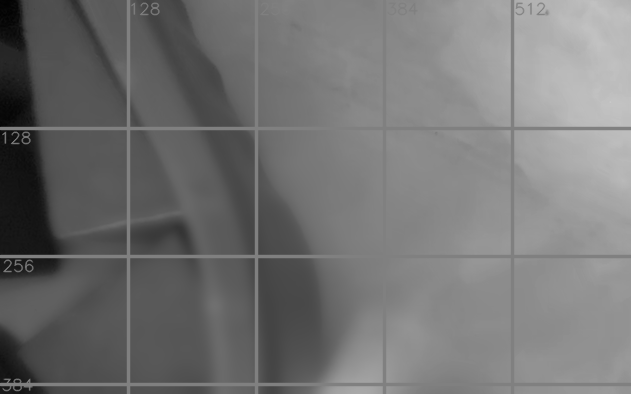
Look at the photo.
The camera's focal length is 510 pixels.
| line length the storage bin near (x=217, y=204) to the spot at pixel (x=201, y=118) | 0.8 cm |
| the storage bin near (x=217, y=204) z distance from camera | 5.6 cm |
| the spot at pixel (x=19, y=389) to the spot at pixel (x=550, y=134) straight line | 13.3 cm |
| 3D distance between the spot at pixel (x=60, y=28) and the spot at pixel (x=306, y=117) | 4.7 cm |
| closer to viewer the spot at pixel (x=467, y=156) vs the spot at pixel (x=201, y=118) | the spot at pixel (x=201, y=118) |
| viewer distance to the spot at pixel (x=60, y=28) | 10.6 cm |
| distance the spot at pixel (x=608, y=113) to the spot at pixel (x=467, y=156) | 3.3 cm |
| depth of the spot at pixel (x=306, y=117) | 12.6 cm |
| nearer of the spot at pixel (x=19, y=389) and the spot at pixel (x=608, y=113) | the spot at pixel (x=608, y=113) |
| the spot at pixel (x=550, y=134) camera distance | 11.0 cm |
